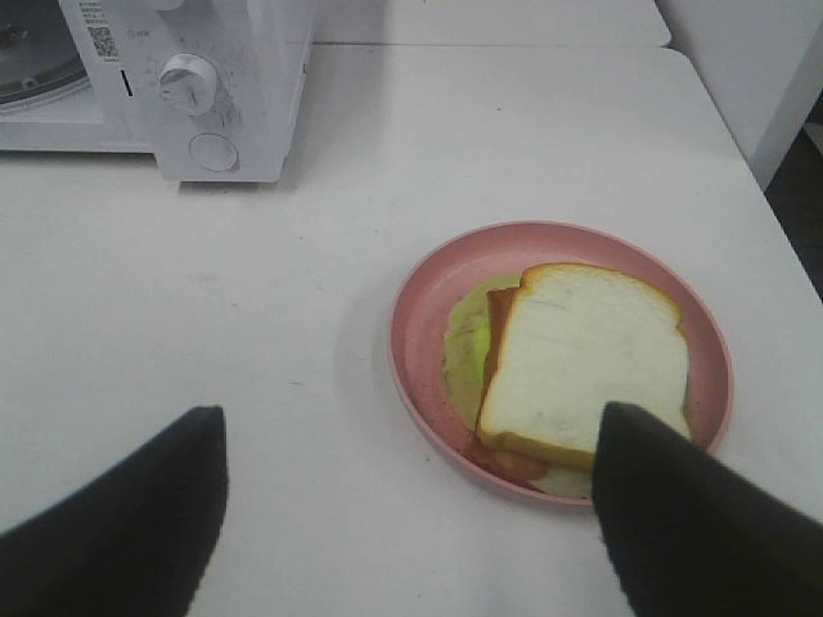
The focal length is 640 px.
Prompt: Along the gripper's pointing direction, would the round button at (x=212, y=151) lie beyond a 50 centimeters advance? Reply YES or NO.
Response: NO.

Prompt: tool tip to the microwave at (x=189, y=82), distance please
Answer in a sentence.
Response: The gap between the jaw tips and the microwave at (x=189, y=82) is about 37.9 centimeters.

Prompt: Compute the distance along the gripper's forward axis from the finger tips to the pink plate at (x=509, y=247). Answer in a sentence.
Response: Depth-wise, along the approach, the pink plate at (x=509, y=247) lies in front of the fingers by 34.2 centimeters.

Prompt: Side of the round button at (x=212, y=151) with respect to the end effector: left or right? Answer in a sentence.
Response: To bring the tool in line with the round button at (x=212, y=151), nudge it left.

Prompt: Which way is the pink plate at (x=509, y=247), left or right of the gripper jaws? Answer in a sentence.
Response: With respect to the fingers, the pink plate at (x=509, y=247) is located on the right.

